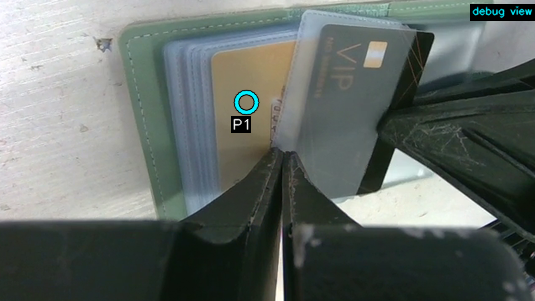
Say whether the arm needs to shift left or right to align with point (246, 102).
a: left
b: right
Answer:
a
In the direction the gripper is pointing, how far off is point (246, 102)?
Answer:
0.012 metres
